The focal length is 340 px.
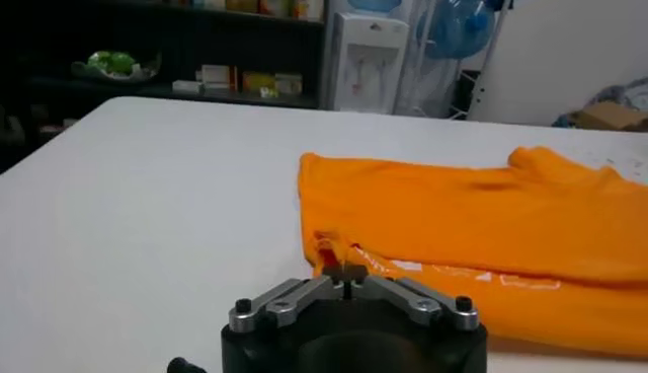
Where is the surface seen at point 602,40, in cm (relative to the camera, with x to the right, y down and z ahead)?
(159.2, -86.6, 189.3)

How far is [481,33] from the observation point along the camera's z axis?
1.40 metres

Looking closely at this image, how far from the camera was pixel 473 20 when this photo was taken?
1361 millimetres

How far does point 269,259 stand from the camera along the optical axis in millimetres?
292

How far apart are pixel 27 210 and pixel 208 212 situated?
16.6cm

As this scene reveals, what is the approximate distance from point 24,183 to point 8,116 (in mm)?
1967

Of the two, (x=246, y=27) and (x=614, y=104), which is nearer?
(x=246, y=27)

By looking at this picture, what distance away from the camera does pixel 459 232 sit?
1.152 feet

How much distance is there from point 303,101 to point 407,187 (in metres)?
1.37

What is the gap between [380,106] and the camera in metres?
1.63

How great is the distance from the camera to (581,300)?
0.929 feet

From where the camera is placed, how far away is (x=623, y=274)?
31.0 centimetres

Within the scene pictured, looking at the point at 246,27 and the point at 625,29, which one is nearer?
the point at 246,27

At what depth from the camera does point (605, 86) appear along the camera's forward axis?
203.2 centimetres

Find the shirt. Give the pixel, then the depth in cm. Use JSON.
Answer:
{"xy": [476, 219], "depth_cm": 37.5}

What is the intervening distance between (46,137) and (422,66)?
2.03m

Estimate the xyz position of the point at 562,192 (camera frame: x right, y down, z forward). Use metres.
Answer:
(0.320, 0.000, 0.445)

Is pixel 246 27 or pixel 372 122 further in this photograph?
pixel 246 27
